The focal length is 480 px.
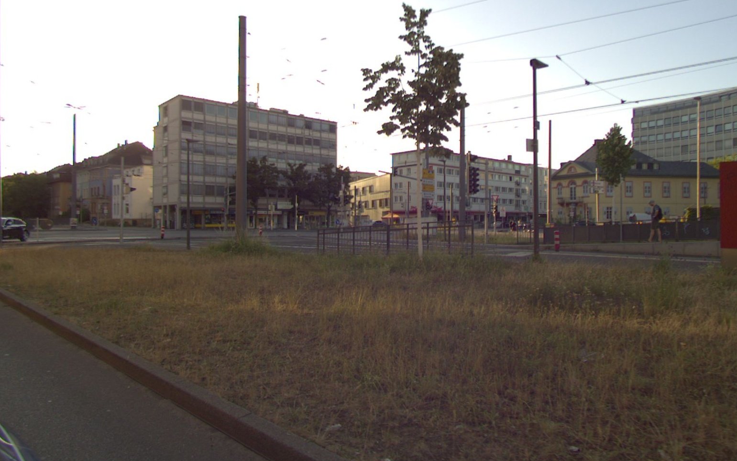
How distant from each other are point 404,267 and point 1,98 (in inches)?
870

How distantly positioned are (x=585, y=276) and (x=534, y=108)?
4190 mm

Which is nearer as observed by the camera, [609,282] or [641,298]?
[641,298]

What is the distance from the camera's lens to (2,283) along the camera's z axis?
10487mm

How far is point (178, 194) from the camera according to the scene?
236 feet

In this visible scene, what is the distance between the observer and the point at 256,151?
262 feet

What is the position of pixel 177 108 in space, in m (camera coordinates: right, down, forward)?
(-28.48, -17.70, 72.12)

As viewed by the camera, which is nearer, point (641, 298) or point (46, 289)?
point (641, 298)

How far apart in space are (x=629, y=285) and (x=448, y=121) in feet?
17.4

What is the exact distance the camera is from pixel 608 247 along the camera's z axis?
18.3 meters

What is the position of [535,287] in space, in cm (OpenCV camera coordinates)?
(282, 94, 794)

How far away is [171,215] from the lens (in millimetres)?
79298

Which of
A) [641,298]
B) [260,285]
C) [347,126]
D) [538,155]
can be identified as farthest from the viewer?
[347,126]

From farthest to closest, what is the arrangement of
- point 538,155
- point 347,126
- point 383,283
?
point 347,126, point 538,155, point 383,283

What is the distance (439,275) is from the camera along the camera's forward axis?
9.48 metres

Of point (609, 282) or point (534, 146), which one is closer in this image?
point (609, 282)

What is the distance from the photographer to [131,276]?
11538mm

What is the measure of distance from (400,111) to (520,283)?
5.22 metres

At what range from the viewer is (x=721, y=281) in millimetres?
7637

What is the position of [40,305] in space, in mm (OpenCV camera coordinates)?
(-5068, 1109, 7704)

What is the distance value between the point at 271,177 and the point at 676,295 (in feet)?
238

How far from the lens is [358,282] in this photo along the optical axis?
9.67 metres

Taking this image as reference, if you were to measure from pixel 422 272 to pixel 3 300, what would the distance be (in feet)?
24.7
